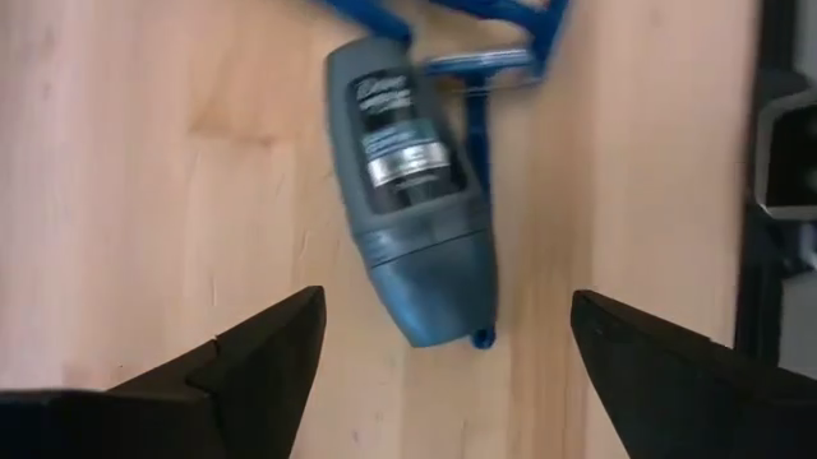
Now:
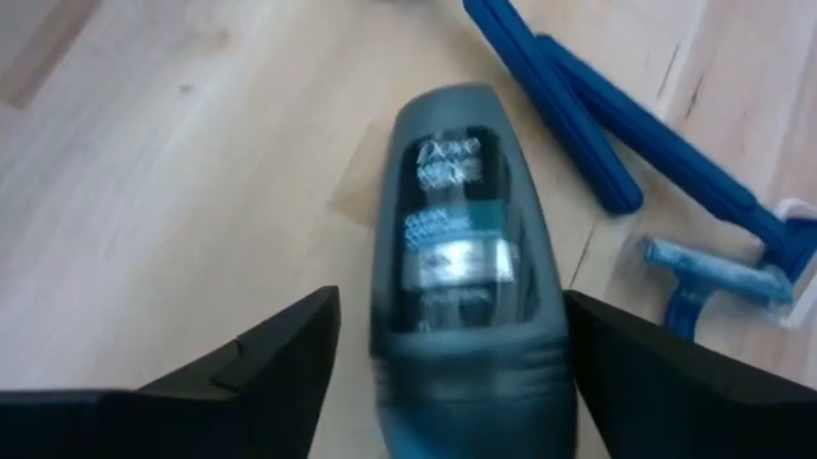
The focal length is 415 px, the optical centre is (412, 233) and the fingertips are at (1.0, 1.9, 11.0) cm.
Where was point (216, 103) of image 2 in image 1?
[73, 91]
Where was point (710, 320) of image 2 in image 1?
[500, 100]
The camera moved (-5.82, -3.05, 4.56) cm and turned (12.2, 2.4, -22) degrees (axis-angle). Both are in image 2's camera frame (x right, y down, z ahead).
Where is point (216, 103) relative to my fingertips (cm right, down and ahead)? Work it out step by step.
Same point in image 1: (73, 91)
Lens distortion: small
Corrected for the turn = (73, 91) rotated by (-12.2, -2.4, 22) degrees = (131, 67)
Disparity in x = 131 - 216 = -85 px
Pixels from centre = 131 - 412 = -281 px
Depth = (focal length * move right - pixels from centre * move ahead) / disparity = (415 * (-5.82) - (-281) * 4.56) / (-85) = (-2415.3 - (-1281.36)) / (-85) = -1133.94 / (-85) = 13.3 cm
Right of the camera = (x - centre x) * depth / focal length = (216 - 412) * 13.3 / 415 = -6.3 cm
Down from the camera = (y - centre y) * depth / focal length = (103 - 233) * 13.3 / 415 = -4.2 cm
From the fingertips = (right, down, depth) - fingertips = (-6.3, -4.2, 13.3) - (1.0, 1.9, 11.0) = (-7.3, -6.1, 2.3) cm
Between the fingers? no
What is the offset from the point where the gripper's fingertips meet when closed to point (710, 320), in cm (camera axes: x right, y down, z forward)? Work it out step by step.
Same point in image 1: (500, 100)
Lens distortion: small
Corrected for the turn = (500, 100) rotated by (-12.2, -2.4, 22) degrees = (505, 228)
Disparity in x = 505 - 710 = -205 px
Pixels from centre = 505 - 412 = 93 px
Depth = (focal length * move right - pixels from centre * move ahead) / disparity = (415 * (-5.82) - 93 * 4.56) / (-205) = (-2415.3 - 424.08) / (-205) = -2839.38 / (-205) = 13.9 cm
Right of the camera = (x - centre x) * depth / focal length = (710 - 412) * 13.9 / 415 = 10.0 cm
Down from the camera = (y - centre y) * depth / focal length = (320 - 233) * 13.9 / 415 = 2.9 cm
From the fingertips = (right, down, depth) - fingertips = (10.0, 2.9, 13.9) - (1.0, 1.9, 11.0) = (9.0, 1.0, 2.9) cm
Between the fingers? no
